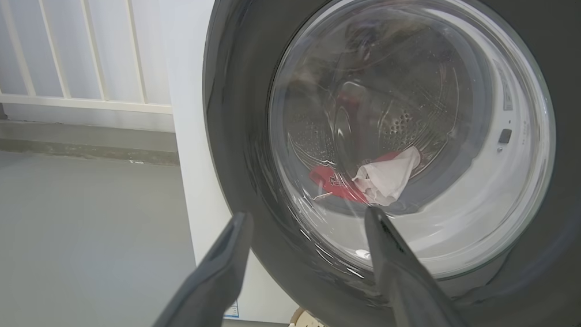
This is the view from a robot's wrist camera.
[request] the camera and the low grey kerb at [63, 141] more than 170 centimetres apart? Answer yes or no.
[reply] no
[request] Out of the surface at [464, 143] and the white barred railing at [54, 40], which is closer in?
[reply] the surface at [464, 143]
